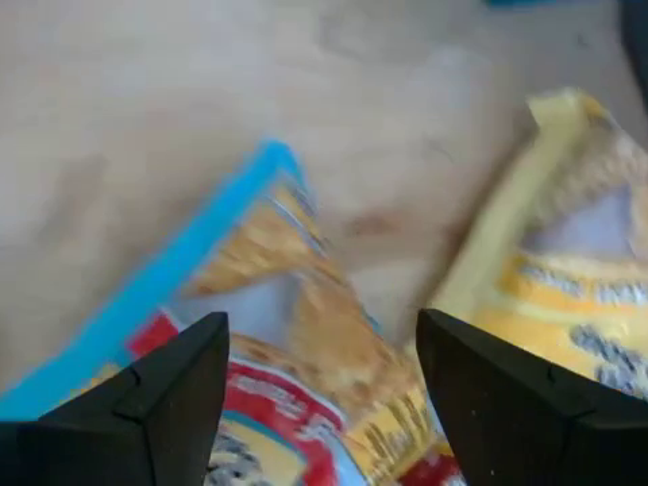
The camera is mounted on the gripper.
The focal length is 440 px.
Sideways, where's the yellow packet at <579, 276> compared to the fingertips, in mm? 94 right
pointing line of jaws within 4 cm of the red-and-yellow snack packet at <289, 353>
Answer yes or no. yes
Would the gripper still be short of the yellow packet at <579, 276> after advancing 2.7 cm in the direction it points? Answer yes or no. yes
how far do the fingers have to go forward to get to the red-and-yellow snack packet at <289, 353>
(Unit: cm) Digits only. 1.3
